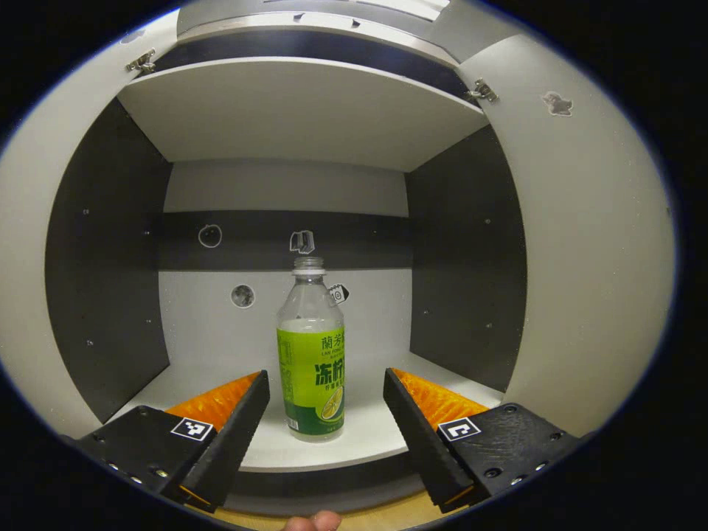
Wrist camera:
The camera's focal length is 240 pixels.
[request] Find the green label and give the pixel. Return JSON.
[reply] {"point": [310, 354]}
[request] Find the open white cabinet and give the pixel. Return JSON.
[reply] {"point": [300, 118]}
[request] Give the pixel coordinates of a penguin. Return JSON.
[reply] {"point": null}
